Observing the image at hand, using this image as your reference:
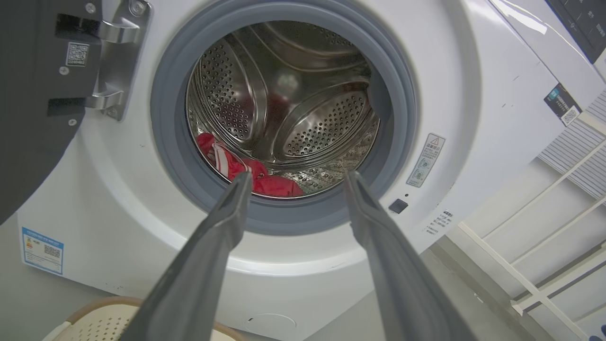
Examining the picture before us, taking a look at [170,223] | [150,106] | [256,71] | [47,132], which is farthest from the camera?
[256,71]

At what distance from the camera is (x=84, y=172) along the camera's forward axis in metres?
0.298

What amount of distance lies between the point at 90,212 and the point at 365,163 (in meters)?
0.434

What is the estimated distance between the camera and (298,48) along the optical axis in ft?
1.958

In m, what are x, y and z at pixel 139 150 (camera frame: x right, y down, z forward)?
(-0.217, -0.018, 0.308)

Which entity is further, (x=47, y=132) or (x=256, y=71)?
(x=256, y=71)

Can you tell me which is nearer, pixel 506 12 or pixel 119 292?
pixel 506 12

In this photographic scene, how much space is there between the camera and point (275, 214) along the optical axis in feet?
1.327

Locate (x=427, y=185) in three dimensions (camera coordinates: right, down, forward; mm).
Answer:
(192, 32, 348)

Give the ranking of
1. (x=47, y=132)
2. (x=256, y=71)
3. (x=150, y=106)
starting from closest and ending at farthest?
(x=47, y=132) → (x=150, y=106) → (x=256, y=71)

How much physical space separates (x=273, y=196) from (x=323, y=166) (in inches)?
12.22

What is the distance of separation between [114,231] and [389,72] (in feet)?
1.492

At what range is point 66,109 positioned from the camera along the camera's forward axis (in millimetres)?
214

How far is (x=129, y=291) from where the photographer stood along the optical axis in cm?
43.8

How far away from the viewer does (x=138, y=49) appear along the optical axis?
24.4cm

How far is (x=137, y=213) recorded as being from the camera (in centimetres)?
34.3

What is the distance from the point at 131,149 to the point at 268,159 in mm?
476

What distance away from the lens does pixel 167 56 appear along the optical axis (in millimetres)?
252

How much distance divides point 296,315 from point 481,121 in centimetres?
49.1

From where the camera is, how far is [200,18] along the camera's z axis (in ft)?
0.772

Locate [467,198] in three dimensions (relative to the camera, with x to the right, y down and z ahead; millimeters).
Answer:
(249, 50, 339)

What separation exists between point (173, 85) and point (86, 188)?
199mm
